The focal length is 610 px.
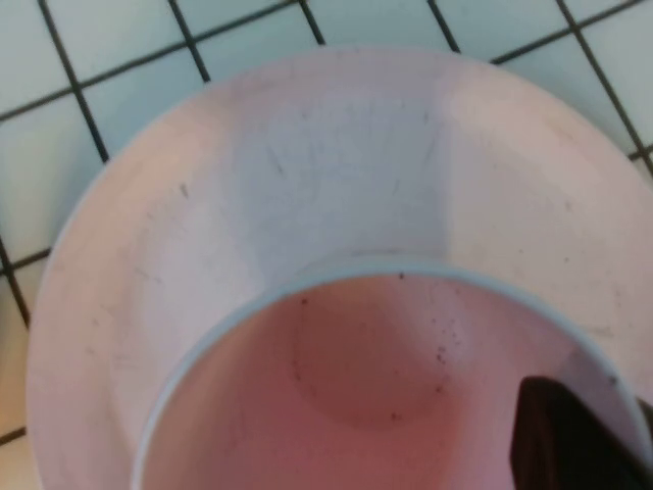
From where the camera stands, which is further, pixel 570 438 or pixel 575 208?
pixel 575 208

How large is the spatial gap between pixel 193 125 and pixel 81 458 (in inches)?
4.86

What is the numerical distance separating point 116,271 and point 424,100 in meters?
0.130

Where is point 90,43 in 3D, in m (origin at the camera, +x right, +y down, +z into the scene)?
(-0.091, -0.083, 0.248)

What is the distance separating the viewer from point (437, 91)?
22.9 cm

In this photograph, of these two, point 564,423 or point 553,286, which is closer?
point 564,423

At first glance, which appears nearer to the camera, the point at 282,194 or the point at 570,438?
the point at 570,438

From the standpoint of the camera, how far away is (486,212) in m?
0.232

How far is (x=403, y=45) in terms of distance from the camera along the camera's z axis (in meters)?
0.248

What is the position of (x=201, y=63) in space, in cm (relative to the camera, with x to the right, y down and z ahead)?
(-4.7, -7.5, 24.7)

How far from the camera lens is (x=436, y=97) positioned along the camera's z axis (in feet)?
0.751

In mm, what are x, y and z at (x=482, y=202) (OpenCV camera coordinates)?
(61, -19, 232)

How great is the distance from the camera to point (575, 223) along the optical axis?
9.08 inches

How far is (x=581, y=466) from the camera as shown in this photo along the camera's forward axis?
83 mm

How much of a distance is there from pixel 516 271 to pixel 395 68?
87 mm

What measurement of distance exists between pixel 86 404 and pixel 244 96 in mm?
124

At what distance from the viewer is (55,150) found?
0.790 ft

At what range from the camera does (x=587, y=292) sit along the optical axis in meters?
0.227

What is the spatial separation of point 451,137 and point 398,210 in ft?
0.111

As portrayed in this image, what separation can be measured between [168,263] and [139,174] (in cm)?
3.5

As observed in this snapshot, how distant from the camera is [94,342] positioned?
221mm
